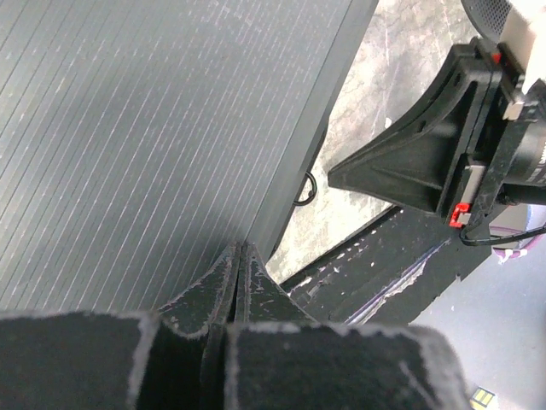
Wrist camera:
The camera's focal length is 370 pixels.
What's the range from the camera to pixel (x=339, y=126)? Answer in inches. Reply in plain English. Its depth is about 12.0 inches.
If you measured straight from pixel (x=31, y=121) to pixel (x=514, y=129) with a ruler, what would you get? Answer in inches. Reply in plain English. I get 8.8 inches.
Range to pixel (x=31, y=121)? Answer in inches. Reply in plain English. Close to 4.7 inches.
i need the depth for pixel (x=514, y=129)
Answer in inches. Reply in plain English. I'd say 7.8 inches.
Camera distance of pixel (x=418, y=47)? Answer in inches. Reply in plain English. It's 13.7 inches away.
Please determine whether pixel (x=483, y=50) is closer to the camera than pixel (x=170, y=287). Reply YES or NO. NO
